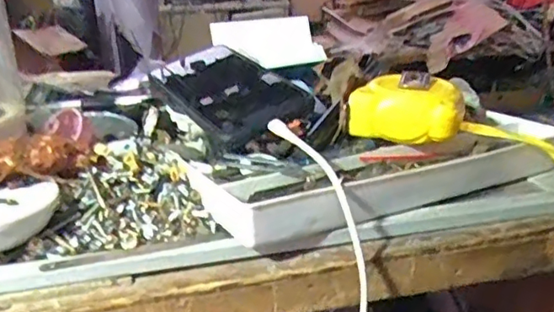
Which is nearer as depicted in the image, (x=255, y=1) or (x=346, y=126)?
(x=346, y=126)

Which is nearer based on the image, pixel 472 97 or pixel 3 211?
pixel 3 211

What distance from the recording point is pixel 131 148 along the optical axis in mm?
442

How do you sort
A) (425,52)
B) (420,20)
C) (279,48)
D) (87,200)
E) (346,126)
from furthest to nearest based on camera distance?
(420,20) > (425,52) > (279,48) > (346,126) > (87,200)

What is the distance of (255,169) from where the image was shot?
38.8 cm

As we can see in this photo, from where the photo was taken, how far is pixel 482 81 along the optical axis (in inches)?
86.53

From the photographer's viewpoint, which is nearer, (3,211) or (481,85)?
(3,211)

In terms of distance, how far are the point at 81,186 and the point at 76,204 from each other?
1.6 centimetres

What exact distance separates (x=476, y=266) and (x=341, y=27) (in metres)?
2.255

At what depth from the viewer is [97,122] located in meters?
0.460

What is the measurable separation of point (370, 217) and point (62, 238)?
0.190 metres

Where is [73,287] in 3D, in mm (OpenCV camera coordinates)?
(-115, 74, 326)

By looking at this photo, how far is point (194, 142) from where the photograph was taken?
45.0cm

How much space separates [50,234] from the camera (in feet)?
1.153

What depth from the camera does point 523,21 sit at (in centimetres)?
223.8

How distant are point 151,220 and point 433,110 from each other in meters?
0.207

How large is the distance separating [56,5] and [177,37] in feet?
2.633

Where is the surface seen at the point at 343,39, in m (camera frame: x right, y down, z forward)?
(0.298, -0.519, 2.572)

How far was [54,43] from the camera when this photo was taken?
1670 mm

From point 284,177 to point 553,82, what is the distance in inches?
84.88

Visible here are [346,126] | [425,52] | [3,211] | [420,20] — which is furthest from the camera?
[420,20]

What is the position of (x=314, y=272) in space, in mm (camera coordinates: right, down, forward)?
(22, 69, 340)

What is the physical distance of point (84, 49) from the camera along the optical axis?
176.2 cm
